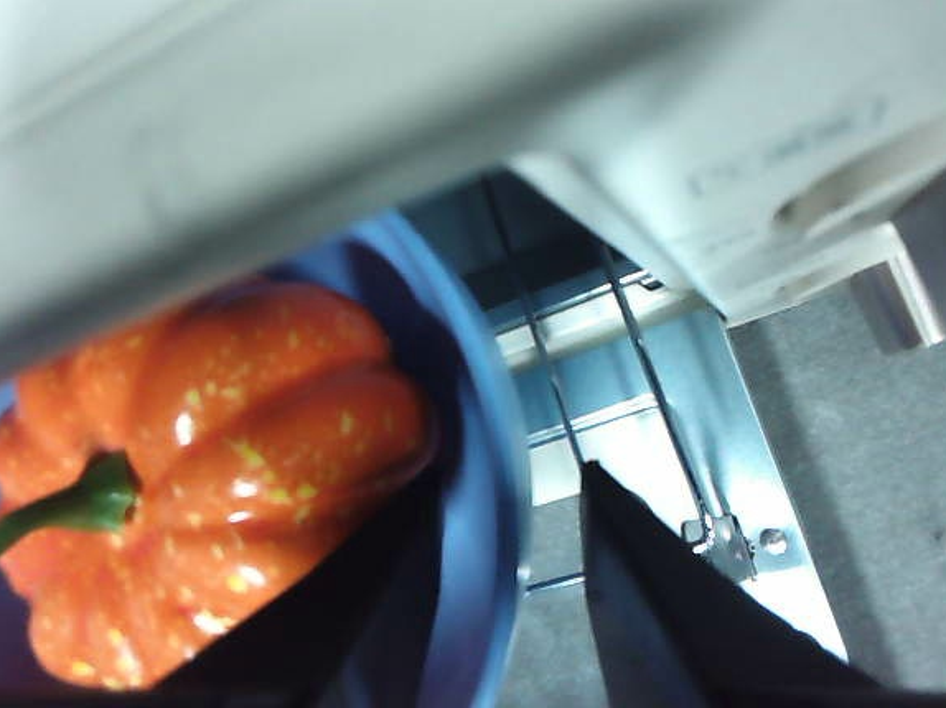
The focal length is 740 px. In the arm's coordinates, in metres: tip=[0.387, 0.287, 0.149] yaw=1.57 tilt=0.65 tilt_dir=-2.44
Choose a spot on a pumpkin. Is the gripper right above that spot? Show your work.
Pumpkin: pixel (200, 470)
Going straight down, the gripper lands at: (513, 488)
Error right in the picture ≈ -0.036 m
Error up in the picture ≈ 0.004 m
Picture right, in the arm's axes = (cos(yaw), sin(yaw)) = (cos(1.57), sin(1.57)) = (0.001, 1.000)
Picture up, in the arm's axes = (-sin(yaw), cos(yaw)) = (-1.000, 0.001)
Move = error right × picture right + error up × picture up = -0.036 × (0.001, 1.000) + 0.004 × (-1.000, 0.001) = (-0.004, -0.036) m
Target = tip + move = (0.387, 0.287) + (-0.004, -0.036) = (0.383, 0.251) m
Length of the move = √((-0.004)² + (-0.036)²) = 0.036 m
Lined up (within 0.02 m)? 0.036 ≥ 0.02, so no
